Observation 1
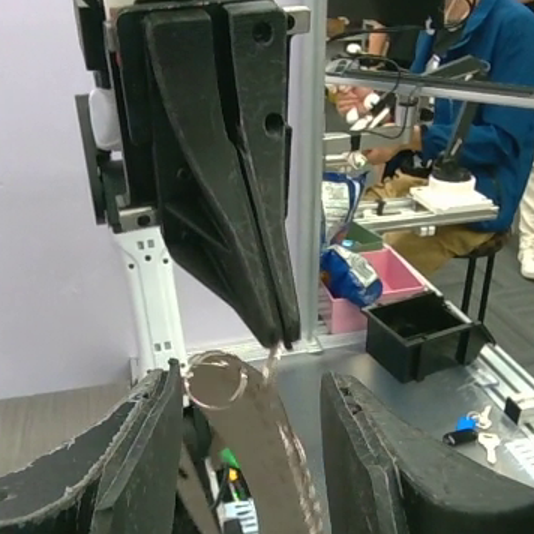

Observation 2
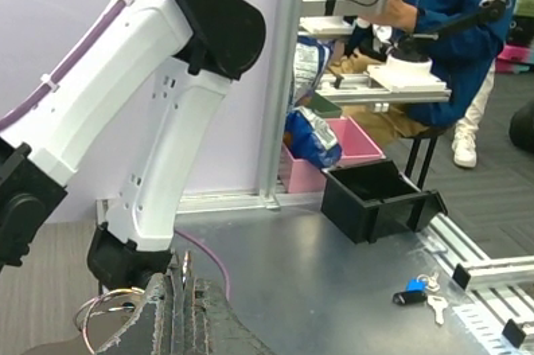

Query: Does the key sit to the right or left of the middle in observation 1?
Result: Right.
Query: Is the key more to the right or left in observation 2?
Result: Right.
